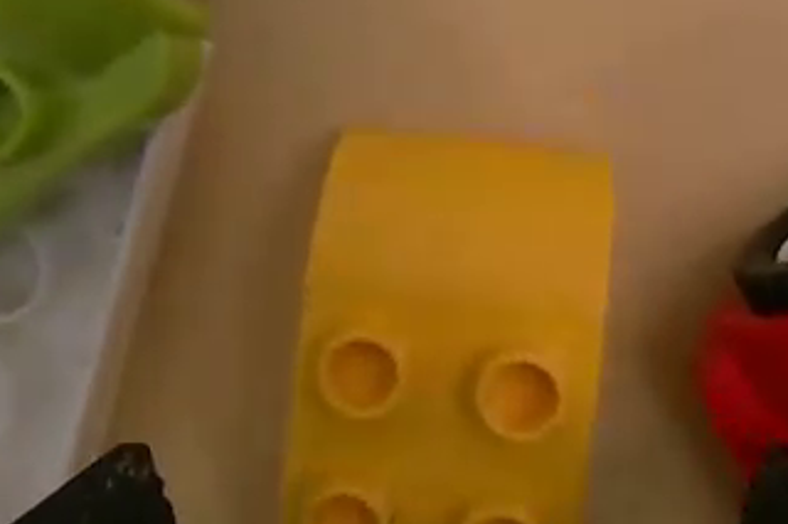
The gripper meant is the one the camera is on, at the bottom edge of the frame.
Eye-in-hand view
how far till the fingertips are even with the yellow block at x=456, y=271
In inches, please. Number only. 0.6
Compute the x-y correction (gripper frame, no approach) needed to point the gripper at the yellow block. In inches, please. Number only. Positive means right and down. (0.0, -0.7)
